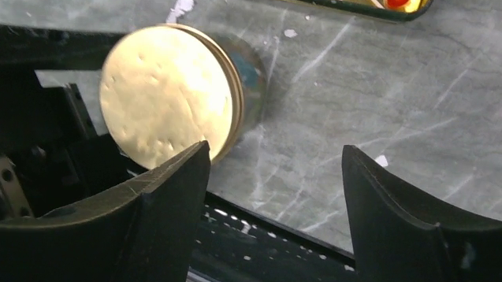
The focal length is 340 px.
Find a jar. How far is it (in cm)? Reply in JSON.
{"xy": [168, 94], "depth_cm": 18.4}
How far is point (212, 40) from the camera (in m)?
0.187
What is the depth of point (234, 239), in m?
0.267
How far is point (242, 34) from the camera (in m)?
0.238
